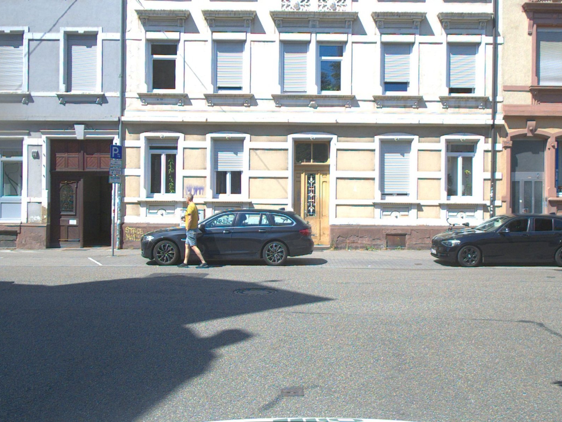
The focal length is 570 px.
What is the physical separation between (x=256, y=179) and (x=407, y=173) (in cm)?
545

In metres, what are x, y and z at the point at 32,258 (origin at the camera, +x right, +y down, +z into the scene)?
(-7.59, 1.37, 17.44)

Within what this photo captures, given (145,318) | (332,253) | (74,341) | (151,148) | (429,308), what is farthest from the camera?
(151,148)

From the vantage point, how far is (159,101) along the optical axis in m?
20.3

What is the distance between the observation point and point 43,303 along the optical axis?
907cm

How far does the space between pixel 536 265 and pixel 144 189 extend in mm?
12963

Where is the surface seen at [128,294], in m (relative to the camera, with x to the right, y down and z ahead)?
(-2.65, 1.38, 9.88)

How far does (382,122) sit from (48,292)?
1329cm

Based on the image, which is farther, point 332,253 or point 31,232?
point 31,232

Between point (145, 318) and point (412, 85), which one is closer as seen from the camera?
point (145, 318)

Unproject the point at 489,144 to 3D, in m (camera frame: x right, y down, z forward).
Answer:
(7.37, -2.26, 19.94)

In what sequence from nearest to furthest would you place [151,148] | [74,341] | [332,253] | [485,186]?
[74,341]
[332,253]
[485,186]
[151,148]

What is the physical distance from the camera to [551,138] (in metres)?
20.1

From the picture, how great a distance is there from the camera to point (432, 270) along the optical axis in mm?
14554

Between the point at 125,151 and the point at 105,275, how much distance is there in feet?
27.2

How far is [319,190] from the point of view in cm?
2050

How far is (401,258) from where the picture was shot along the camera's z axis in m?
17.0

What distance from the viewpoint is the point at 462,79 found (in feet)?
66.6

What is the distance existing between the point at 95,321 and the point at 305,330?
9.65 ft

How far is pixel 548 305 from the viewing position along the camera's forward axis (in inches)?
343

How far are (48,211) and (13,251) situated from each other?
174 cm

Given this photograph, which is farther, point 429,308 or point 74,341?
point 429,308

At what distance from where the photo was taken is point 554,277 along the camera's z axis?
40.2ft
